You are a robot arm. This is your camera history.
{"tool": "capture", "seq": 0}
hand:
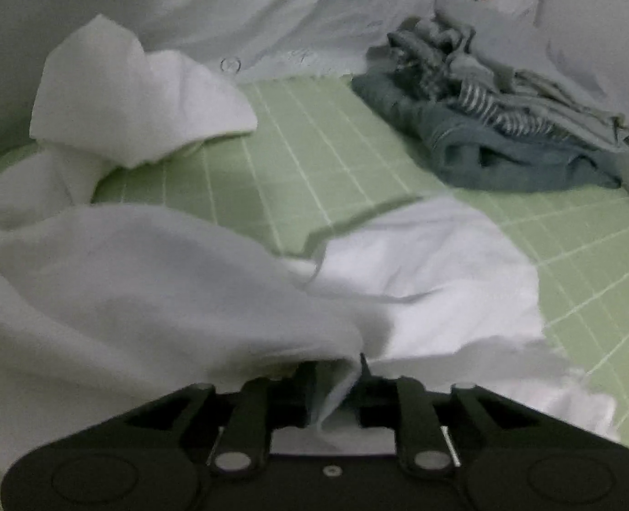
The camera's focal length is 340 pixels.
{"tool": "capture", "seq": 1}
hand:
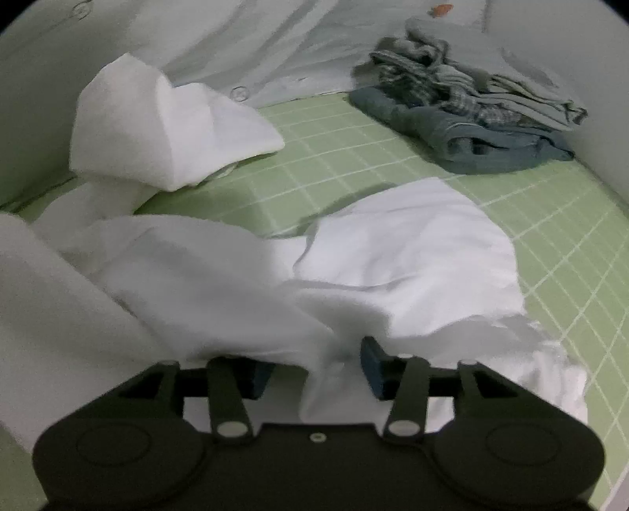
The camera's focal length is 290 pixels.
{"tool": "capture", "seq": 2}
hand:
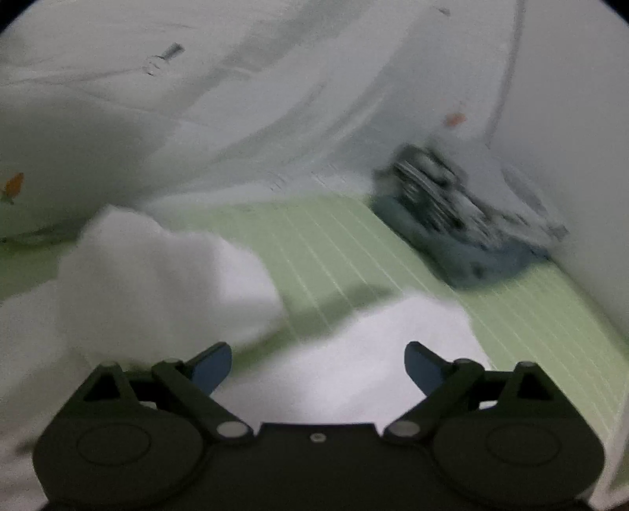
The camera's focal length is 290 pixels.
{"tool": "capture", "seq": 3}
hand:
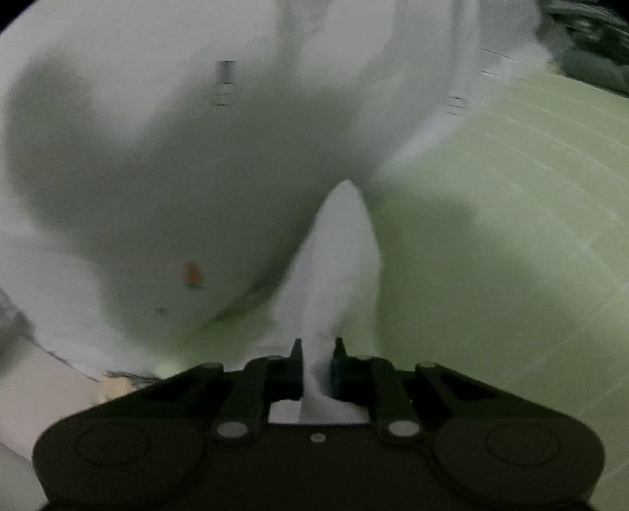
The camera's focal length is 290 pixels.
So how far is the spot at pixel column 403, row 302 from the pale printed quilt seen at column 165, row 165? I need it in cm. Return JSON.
{"value_cm": 28.8}

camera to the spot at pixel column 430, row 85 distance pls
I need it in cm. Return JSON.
{"value_cm": 27.2}

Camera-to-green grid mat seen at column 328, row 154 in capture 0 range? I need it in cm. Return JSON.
{"value_cm": 29.7}

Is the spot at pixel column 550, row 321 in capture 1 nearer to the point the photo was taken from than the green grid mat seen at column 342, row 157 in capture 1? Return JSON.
{"value": true}

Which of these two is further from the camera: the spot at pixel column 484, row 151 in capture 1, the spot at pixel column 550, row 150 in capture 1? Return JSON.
{"value": "spot at pixel column 550, row 150 in capture 1"}

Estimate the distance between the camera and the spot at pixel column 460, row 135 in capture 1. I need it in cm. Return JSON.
{"value_cm": 24.8}

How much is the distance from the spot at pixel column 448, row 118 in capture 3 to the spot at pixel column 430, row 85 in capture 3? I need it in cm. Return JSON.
{"value_cm": 5.4}

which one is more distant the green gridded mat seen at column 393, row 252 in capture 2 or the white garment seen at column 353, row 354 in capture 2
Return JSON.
{"value": "green gridded mat"}

